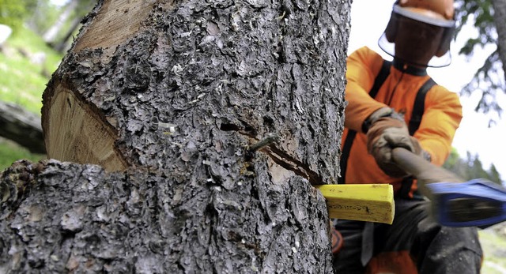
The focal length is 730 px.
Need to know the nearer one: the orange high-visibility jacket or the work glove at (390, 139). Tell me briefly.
The work glove is in front.
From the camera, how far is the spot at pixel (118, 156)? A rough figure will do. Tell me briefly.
The camera is 1.6 metres from the spot at pixel (118, 156).
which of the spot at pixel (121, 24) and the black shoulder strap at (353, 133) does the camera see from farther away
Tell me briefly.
The black shoulder strap at (353, 133) is more distant.
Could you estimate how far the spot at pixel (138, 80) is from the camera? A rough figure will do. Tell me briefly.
That's 1.7 metres.
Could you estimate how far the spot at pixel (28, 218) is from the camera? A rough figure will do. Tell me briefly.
Looks like 1.5 metres.
